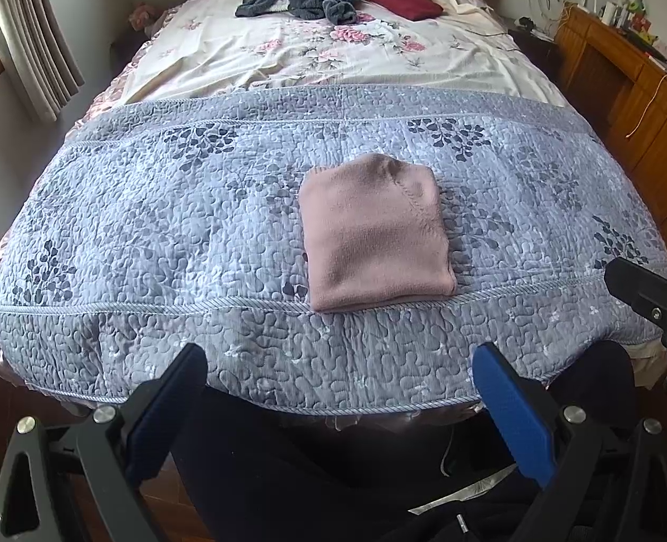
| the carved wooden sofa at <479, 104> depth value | No carved wooden sofa in view |
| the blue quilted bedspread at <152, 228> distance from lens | 21.0 in |
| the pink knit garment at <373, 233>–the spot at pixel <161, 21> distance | 72.2 in |
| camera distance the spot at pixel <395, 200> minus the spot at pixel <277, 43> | -16.1 in |
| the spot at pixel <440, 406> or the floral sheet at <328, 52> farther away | The floral sheet at <328, 52> |
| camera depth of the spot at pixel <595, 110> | 65.2 in |
